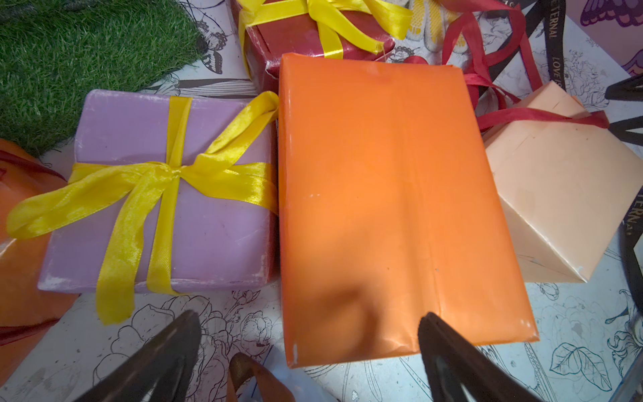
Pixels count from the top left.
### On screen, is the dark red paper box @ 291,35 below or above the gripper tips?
Above

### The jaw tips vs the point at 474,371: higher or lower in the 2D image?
Higher

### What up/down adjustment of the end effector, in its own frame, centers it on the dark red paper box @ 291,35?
Up 117 mm

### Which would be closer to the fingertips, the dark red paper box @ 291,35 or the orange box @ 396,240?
The orange box

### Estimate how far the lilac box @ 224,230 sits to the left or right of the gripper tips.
Left 56 mm

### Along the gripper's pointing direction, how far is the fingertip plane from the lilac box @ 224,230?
59 mm

